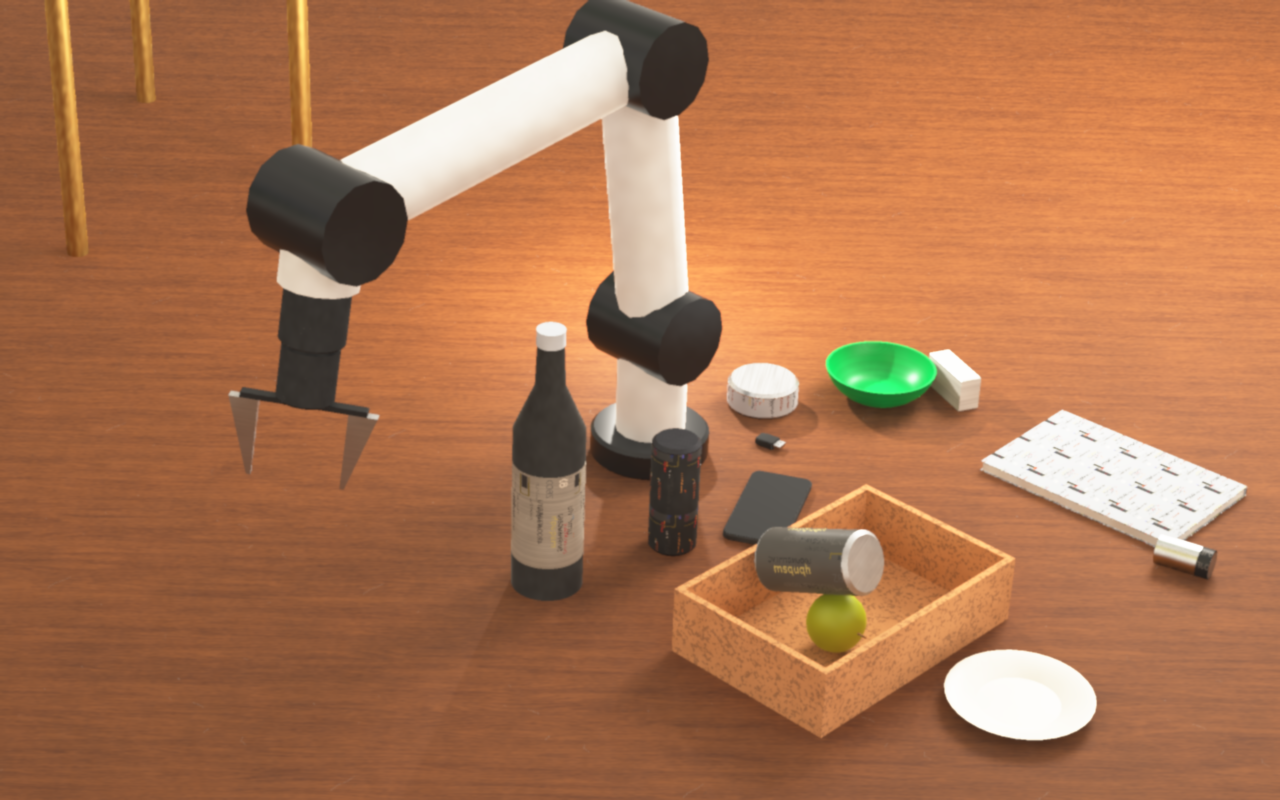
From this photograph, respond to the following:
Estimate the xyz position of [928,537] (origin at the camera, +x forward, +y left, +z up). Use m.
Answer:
(2.563, -0.306, -0.146)

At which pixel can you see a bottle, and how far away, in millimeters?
(548, 479), 2459 millimeters

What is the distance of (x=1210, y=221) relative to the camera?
11.240 ft

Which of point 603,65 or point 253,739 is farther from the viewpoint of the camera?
point 603,65

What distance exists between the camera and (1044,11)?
4166 millimetres

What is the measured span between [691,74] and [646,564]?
52.4 cm

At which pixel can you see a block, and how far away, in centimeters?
[955, 381], 291.0 centimeters

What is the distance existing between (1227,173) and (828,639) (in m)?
1.453

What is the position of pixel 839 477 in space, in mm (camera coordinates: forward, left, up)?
(2772, -229, -89)

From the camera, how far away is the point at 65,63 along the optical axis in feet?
10.084

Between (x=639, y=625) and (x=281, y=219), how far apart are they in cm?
57.2

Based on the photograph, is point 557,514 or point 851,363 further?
point 851,363

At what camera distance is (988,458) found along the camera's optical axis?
2.797m

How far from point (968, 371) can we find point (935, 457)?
151 mm

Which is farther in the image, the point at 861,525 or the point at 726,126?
the point at 726,126

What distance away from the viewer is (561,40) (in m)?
3.965

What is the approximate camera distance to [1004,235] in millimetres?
3361

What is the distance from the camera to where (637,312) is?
267.6cm

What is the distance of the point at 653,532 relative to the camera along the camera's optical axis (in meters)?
2.607
